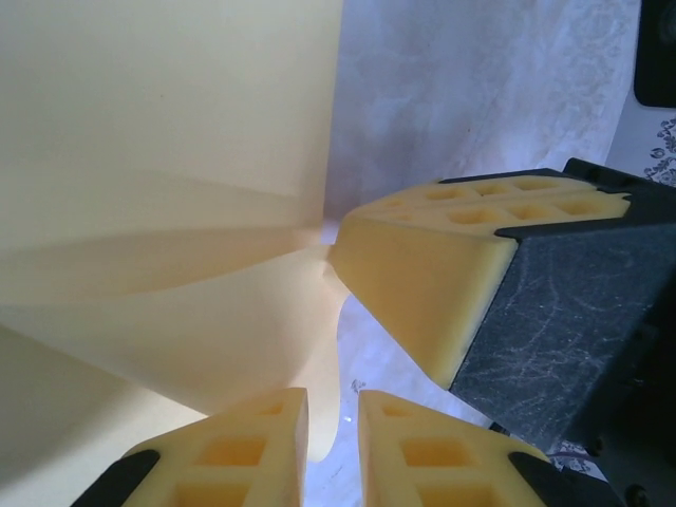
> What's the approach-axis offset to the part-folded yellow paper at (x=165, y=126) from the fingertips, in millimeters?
About 12 mm along the axis.
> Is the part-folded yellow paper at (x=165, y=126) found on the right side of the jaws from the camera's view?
Nope
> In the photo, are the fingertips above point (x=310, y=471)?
Yep.
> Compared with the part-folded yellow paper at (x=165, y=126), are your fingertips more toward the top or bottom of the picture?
The fingertips are closer to the bottom edge than the part-folded yellow paper at (x=165, y=126).
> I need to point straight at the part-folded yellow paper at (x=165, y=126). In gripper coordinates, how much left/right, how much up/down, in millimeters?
The gripper should go 33 mm left and 60 mm up.
